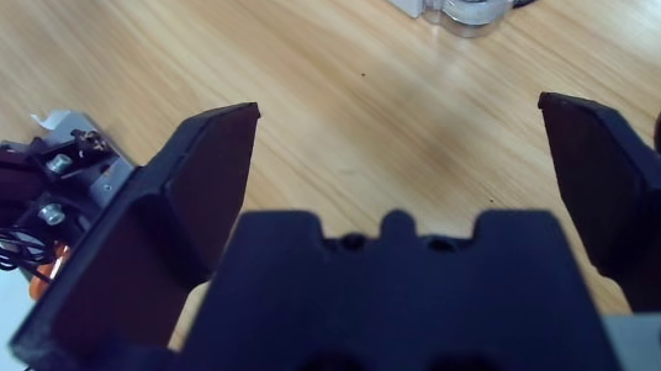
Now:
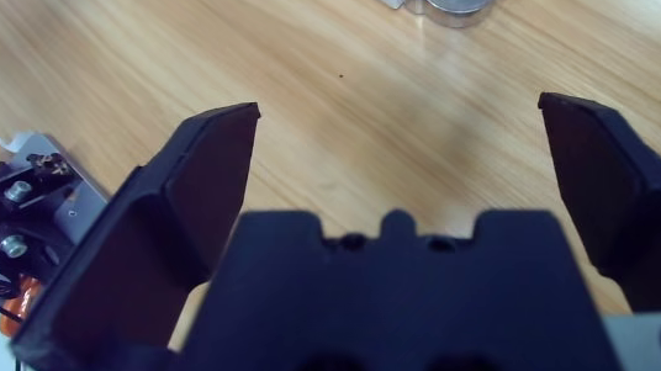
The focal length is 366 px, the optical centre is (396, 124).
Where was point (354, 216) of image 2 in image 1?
[372, 200]
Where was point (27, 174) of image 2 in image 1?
[69, 148]
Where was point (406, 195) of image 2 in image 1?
[417, 182]
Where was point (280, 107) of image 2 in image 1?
[305, 99]
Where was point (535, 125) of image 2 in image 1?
[535, 126]
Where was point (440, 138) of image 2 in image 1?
[451, 134]
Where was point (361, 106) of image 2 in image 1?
[381, 102]
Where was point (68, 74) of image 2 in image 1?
[106, 59]
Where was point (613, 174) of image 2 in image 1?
on the gripper
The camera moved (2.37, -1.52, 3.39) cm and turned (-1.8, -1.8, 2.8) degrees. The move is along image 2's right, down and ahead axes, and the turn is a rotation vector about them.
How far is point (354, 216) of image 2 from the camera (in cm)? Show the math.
In image 1: (372, 200)
Lens distortion: small
With the camera's turn undone = (372, 200) rotated by (1.8, 1.8, -2.8) degrees = (387, 189)
Disparity in x = 387 - 354 = 33 px
Pixels from centre = 387 - 396 = -9 px
Depth = (focal length × move right - pixels from centre × move ahead) / disparity = (366 × 2.37 - (-9) × 3.39) / 33 = (867.42 - (-30.51)) / 33 = 897.93 / 33 = 27.2 cm
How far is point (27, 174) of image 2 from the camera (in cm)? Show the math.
In image 1: (69, 148)
Lens distortion: too large to triangulate
Estimated depth ≈ 27.8 cm
